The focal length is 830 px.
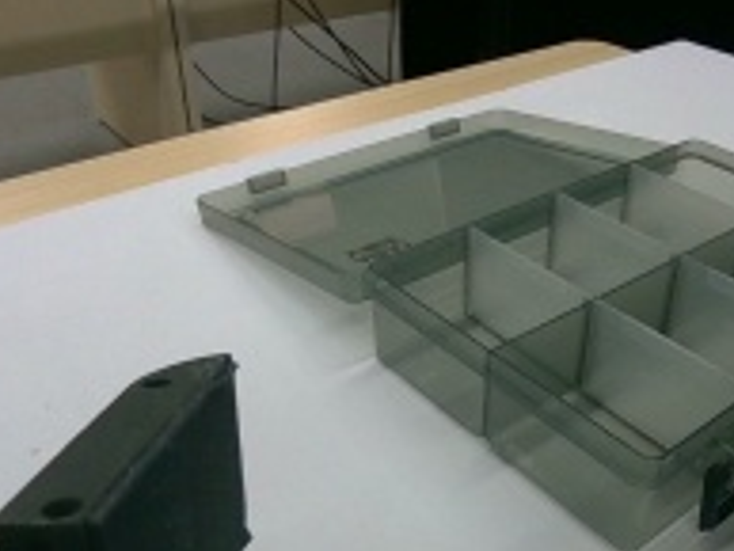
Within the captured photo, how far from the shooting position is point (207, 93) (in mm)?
2374

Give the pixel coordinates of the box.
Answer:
(663, 328)

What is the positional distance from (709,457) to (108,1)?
65.59 inches

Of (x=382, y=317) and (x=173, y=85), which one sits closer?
(x=382, y=317)

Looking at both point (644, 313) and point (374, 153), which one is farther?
point (374, 153)

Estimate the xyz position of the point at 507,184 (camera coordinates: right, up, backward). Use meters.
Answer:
(0.077, 0.049, -0.445)

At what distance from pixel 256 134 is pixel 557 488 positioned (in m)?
0.37

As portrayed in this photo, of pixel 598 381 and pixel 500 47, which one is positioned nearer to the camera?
pixel 598 381

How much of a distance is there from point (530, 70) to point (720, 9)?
0.64 m

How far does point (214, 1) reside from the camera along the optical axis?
1772mm

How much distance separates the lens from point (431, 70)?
1664 millimetres

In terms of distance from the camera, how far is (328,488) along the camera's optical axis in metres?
0.26

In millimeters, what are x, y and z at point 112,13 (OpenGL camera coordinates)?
(-480, 499, -1691)

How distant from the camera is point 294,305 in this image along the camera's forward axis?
0.35m

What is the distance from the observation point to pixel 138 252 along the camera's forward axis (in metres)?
0.39

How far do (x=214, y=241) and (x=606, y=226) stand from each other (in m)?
0.18

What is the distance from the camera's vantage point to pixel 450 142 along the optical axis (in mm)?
486

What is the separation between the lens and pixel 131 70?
78.11 inches
